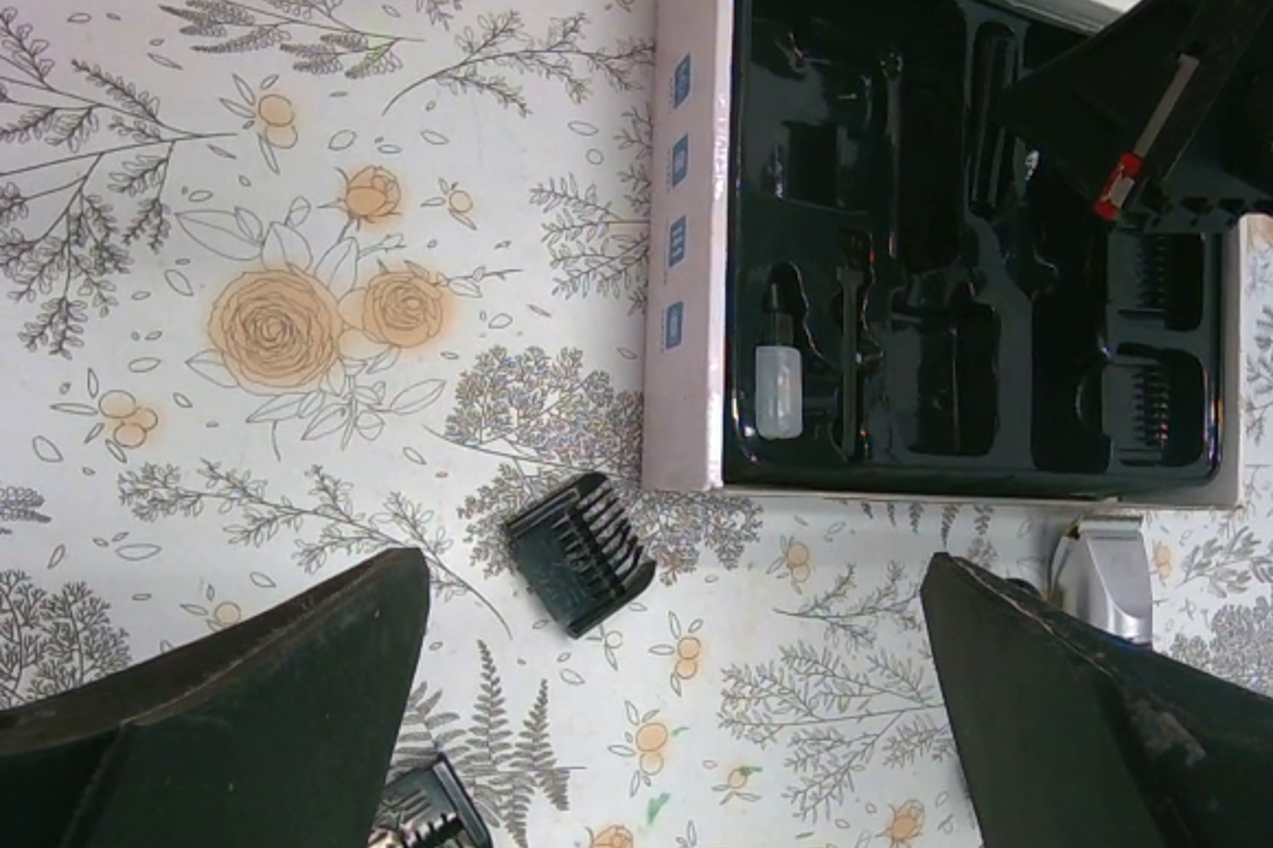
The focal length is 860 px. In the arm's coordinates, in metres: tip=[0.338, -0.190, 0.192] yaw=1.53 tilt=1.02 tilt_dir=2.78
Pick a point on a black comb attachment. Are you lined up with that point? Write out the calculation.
Black comb attachment: at (572, 544)
Spot straight below the gripper: (461, 551)
Gap right in the image ≈ 0.037 m
Gap up in the image ≈ 0.003 m
Image right, in the arm's axes = (cos(yaw), sin(yaw)) = (cos(1.53), sin(1.53)) = (0.041, 0.999)
Image up, in the arm's axes = (-sin(yaw), cos(yaw)) = (-0.999, 0.041)
Move = gap right · image right + gap up · image up = 0.037 · (0.041, 0.999) + 0.003 · (-0.999, 0.041) = (-0.001, 0.037) m
Target = tip + move = (0.338, -0.190) + (-0.001, 0.037) = (0.337, -0.153) m
Distance to move = √((-0.001)² + 0.037²) = 0.037 m
Lined up (within 0.02 m)? 0.037 ≥ 0.02, so no
